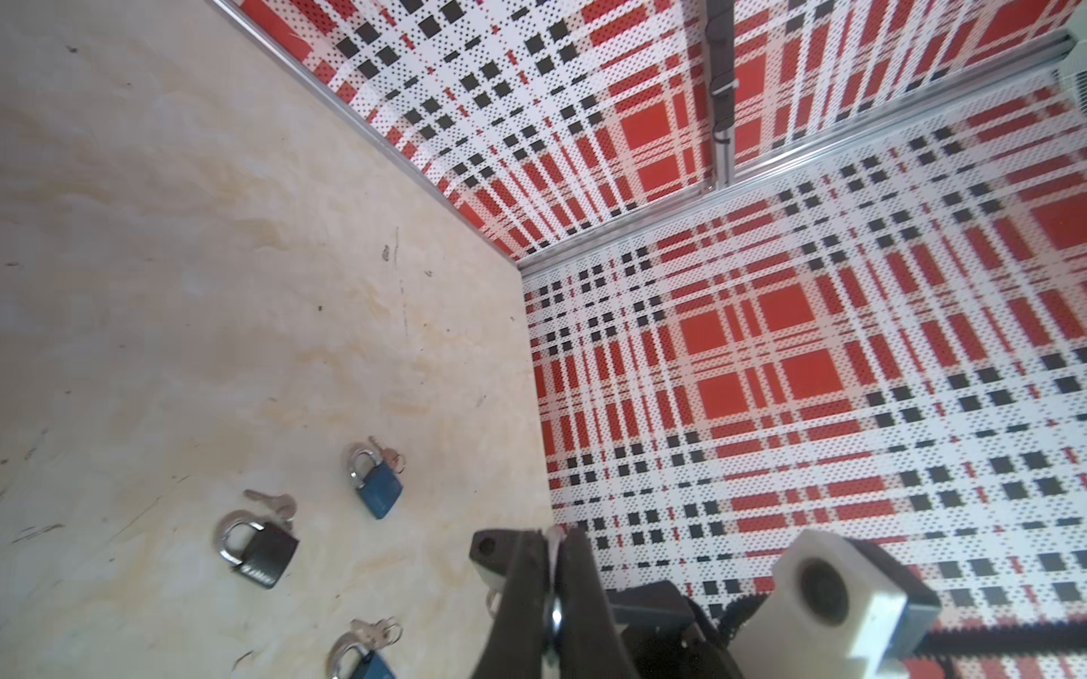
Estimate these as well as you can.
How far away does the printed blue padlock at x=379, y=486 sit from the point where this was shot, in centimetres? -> 36.4 centimetres, roughly.
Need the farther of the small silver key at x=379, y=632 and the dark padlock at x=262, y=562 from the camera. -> It would be the small silver key.
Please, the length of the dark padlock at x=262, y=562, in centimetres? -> It measures roughly 4.9 centimetres.
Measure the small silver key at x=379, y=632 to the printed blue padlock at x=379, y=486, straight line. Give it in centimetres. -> Roughly 11.5 centimetres.
